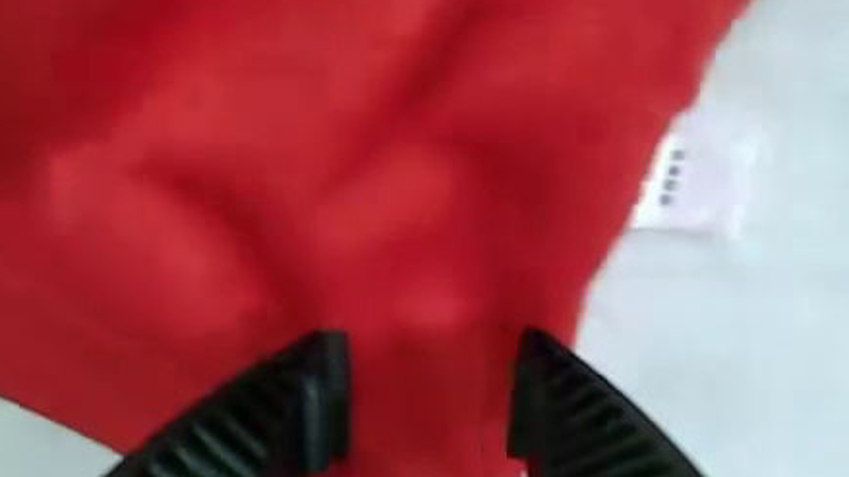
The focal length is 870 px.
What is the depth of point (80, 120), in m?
0.132
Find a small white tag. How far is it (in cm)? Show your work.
Position in the image: (697, 186)
Opposite edges: (684, 231), (714, 118)
Size in pixels = sqrt((714 - 684)^2 + (231 - 118)^2) = 117 px
Real size ≈ 1.6 cm
Depth = focal length * real size / size in pixels = 870 * 1.6 / 117 = 11.9 cm
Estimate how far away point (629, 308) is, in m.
0.130
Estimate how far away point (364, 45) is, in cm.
12.2
